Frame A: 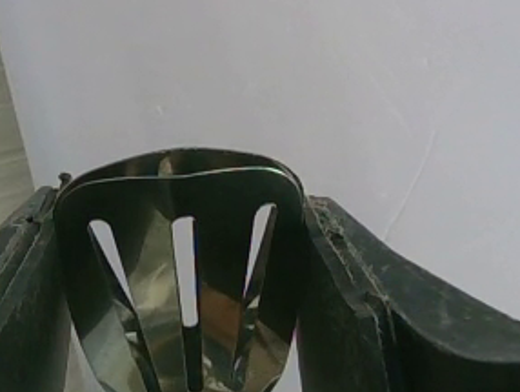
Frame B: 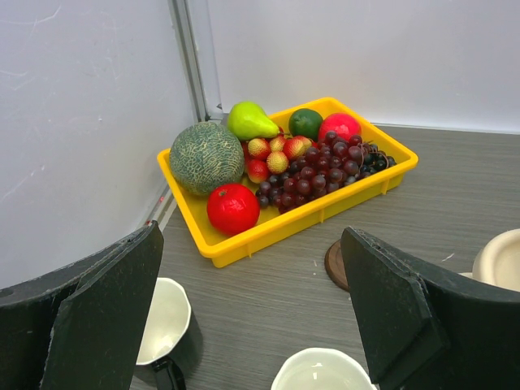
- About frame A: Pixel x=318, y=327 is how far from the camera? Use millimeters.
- 117 millimeters.
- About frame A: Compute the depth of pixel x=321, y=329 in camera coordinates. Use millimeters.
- 116 millimeters.
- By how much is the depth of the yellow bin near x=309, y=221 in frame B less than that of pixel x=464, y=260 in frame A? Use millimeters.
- 162 millimeters.
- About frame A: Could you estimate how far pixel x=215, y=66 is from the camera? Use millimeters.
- 663 millimeters.
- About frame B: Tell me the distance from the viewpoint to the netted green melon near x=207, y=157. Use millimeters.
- 466 millimeters.
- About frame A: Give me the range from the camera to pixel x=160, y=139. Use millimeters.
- 692 millimeters.
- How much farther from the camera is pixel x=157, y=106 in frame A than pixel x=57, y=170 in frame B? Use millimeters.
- 300 millimeters.
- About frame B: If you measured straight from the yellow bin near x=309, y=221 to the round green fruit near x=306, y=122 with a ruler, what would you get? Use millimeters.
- 201 millimeters.
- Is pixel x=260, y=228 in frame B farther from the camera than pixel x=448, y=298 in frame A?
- Yes.
